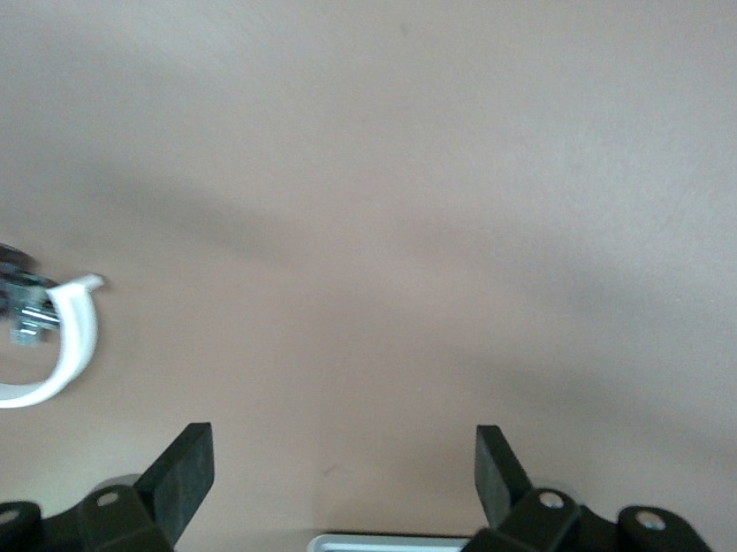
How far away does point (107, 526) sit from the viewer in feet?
0.317

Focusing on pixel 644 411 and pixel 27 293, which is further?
pixel 644 411

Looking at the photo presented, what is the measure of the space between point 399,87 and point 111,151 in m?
0.218

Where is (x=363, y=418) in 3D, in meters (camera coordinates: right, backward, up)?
(-0.008, -0.409, -0.126)

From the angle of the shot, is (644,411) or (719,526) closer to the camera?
(644,411)

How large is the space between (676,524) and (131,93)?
14.72 inches

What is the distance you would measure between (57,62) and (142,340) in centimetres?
21.8

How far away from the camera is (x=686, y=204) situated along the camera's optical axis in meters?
0.344

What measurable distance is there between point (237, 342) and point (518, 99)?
293 millimetres

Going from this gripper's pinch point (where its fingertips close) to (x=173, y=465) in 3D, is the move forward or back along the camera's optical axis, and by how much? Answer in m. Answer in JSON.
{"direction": "back", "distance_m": 0.041}

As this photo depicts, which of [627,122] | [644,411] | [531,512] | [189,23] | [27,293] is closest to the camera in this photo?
[531,512]

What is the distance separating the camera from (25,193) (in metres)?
0.340

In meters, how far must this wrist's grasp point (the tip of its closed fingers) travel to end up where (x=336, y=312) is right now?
0.213

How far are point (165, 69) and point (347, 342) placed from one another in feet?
0.811

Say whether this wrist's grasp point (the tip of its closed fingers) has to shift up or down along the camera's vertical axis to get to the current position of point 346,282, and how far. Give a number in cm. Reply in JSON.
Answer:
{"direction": "up", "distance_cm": 6.1}

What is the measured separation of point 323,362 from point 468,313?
0.433 feet

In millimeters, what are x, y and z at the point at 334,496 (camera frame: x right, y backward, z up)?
(-37, -440, -213)

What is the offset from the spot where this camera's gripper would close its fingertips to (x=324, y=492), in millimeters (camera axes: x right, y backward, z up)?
(-37, -274, -147)

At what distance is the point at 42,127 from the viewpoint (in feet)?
1.062

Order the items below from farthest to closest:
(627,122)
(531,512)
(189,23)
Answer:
(627,122) → (189,23) → (531,512)

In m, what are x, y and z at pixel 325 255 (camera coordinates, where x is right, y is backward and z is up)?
(-0.037, -0.357, 0.020)

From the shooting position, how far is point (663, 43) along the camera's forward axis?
0.306 m

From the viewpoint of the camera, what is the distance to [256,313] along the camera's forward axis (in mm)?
374

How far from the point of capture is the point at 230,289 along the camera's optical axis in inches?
14.42

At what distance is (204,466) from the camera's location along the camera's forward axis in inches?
5.69

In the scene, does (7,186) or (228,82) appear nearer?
(228,82)

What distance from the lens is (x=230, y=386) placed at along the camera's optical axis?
397mm
